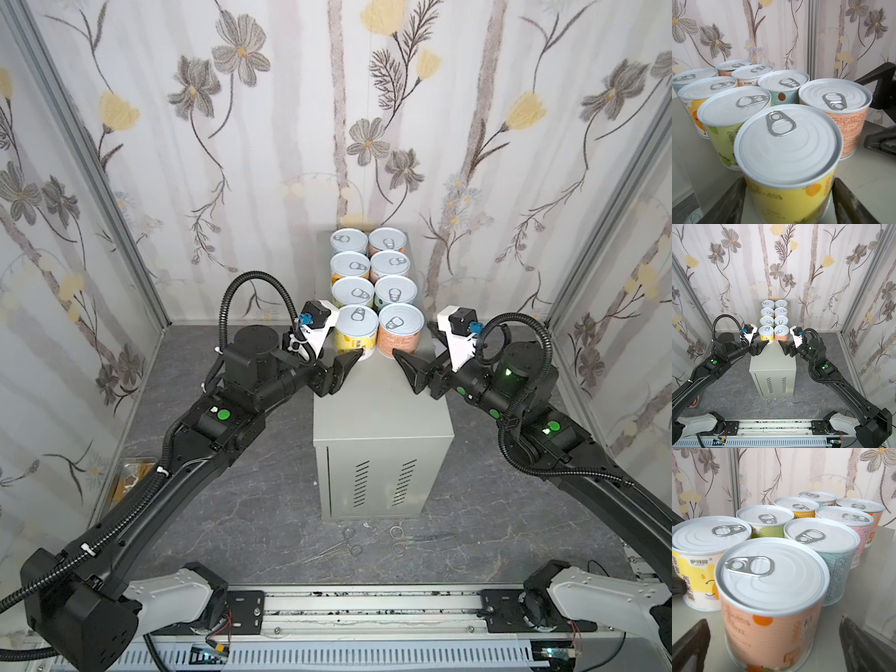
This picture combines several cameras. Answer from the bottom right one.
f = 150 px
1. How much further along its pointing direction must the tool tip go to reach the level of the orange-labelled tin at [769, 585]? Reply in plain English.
In the gripper's forward direction, the gap from the tips to the orange-labelled tin at [769, 585] measures 0.008 metres.
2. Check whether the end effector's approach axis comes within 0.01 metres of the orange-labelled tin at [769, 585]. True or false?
False
